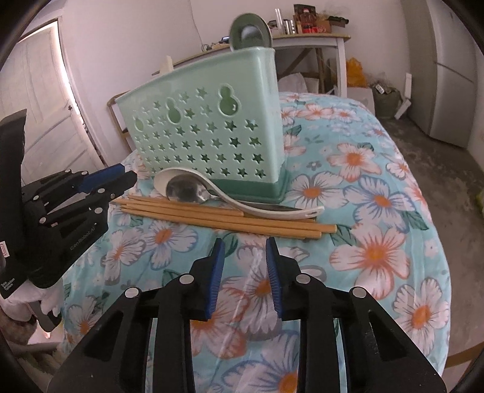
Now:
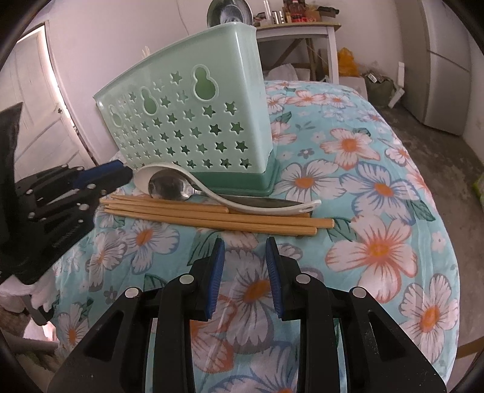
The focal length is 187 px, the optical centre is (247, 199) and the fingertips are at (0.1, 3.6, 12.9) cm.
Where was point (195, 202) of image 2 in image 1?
[212, 206]
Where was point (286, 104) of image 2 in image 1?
[297, 117]
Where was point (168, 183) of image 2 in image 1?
[186, 186]
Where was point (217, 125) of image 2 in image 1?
[237, 138]
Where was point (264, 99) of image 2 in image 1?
[279, 116]
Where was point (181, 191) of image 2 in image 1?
[199, 195]
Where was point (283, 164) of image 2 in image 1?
[293, 174]
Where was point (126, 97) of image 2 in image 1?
[151, 105]
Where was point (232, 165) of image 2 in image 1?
[248, 174]
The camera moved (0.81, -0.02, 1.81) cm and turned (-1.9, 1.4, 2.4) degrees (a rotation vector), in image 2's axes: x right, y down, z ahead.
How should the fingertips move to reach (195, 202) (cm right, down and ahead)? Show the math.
In image 1: (212, 206)
Lens distortion: too large to triangulate
Depth ≈ 16.7 cm
Right of the camera ≈ -4.8 cm
Down from the camera ≈ 0.3 cm
From the fingertips = (right, down, depth) − fingertips = (-4.8, 0.3, 16.7) − (0.1, 3.6, 12.9) = (-4.9, -3.3, 3.8) cm
Would closing now pinch that exact spot? no
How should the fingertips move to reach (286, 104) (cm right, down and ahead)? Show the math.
In image 1: (297, 117)
Lens distortion: too large to triangulate
Depth ≈ 26.1 cm
Right of the camera ≈ 6.2 cm
Down from the camera ≈ -14.9 cm
From the fingertips = (right, down, depth) − fingertips = (6.2, -14.9, 26.1) − (0.1, 3.6, 12.9) = (6.1, -18.5, 13.2) cm
Would closing now pinch that exact spot? no
